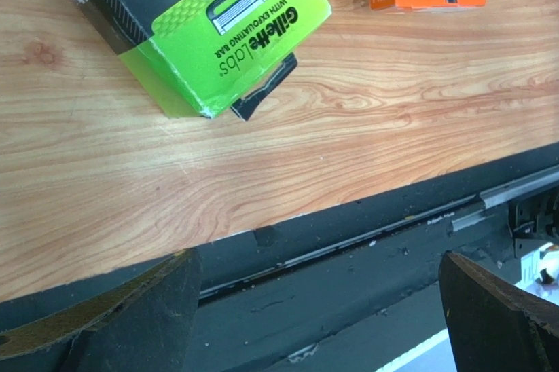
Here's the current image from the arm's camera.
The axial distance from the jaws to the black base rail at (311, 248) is 11.0 centimetres.
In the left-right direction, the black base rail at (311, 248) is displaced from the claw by 0.9 centimetres left.
